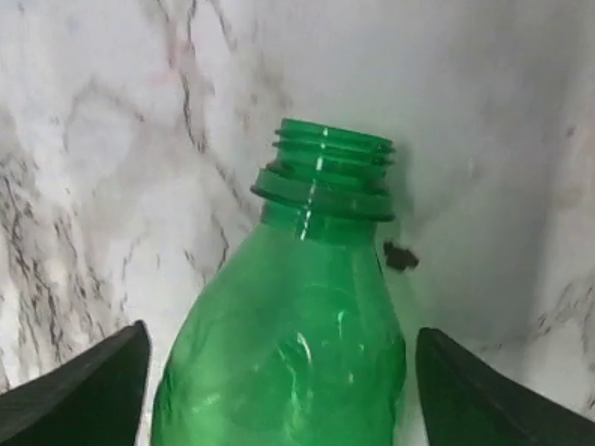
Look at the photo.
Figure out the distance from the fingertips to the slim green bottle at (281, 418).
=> About 1 in from the slim green bottle at (281, 418).
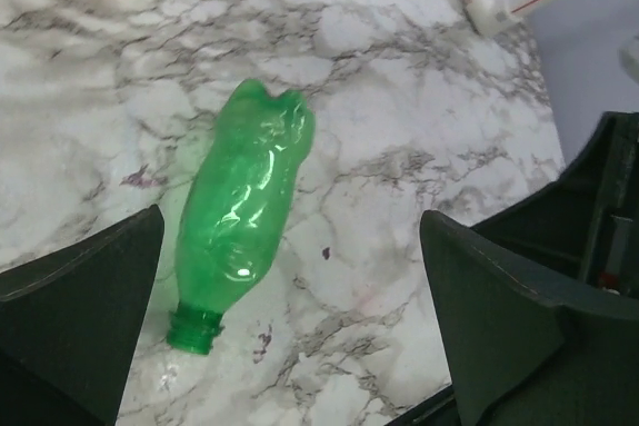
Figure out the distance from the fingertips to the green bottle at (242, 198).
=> About 4 in from the green bottle at (242, 198).
